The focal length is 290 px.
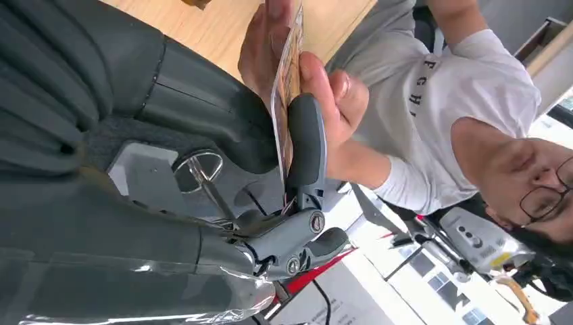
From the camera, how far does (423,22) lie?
0.884 metres

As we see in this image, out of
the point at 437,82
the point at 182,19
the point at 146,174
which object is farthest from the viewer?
the point at 146,174

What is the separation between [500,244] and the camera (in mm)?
1379

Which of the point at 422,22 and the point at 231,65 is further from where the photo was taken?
the point at 422,22

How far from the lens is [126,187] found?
1466mm

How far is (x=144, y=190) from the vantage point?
1.288 metres

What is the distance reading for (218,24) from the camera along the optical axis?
388mm

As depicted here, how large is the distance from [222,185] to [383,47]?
159.4cm

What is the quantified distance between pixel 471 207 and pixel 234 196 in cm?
160.1

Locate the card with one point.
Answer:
[288, 101]

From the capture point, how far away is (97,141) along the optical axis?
1251mm

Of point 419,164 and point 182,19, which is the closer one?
point 182,19

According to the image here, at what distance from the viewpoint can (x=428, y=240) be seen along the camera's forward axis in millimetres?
1710

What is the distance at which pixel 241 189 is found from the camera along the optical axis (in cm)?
233.1

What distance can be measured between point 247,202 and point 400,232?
178.5 centimetres

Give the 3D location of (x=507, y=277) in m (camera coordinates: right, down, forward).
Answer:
(1.037, 0.530, 1.363)

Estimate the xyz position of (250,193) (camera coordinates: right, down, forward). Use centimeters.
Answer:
(-30.5, 23.9, 244.3)

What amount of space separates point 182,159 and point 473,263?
1639 mm
